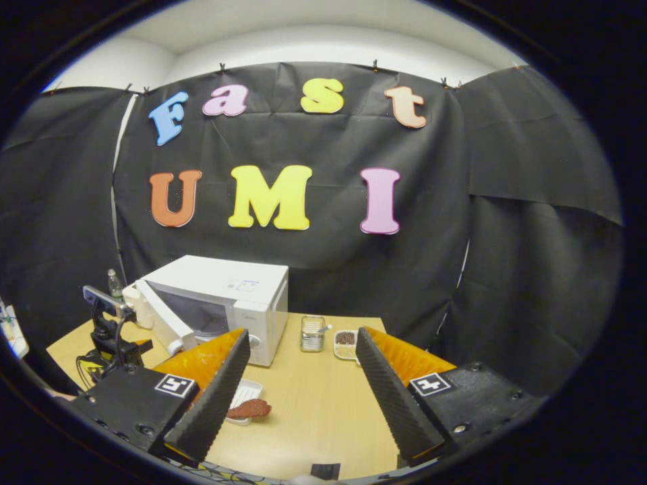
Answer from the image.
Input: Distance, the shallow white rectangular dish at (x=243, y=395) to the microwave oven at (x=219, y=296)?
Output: 30.9cm
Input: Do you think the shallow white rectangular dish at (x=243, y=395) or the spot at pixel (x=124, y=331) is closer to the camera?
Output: the shallow white rectangular dish at (x=243, y=395)
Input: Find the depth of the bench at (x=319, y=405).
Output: 38.5cm
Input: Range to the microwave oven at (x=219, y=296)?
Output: 46.8cm
